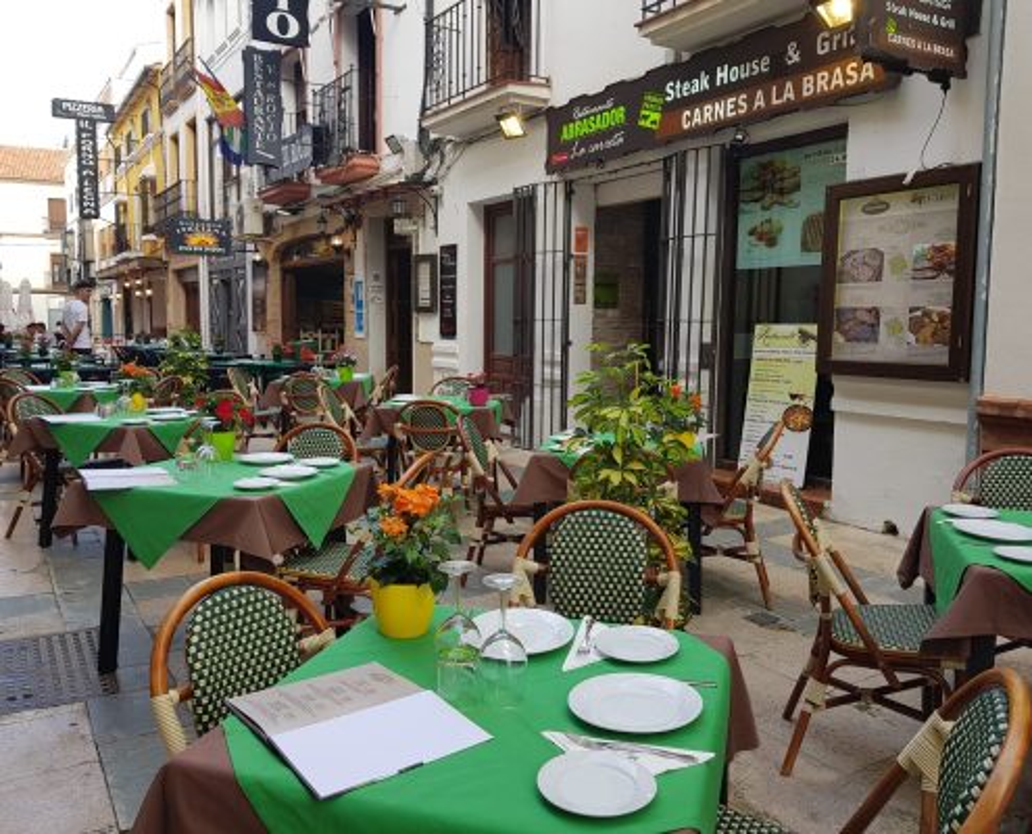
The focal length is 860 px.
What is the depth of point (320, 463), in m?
4.121
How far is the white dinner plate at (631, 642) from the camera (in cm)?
199.3
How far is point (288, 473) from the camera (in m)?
3.800
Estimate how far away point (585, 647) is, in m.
1.941
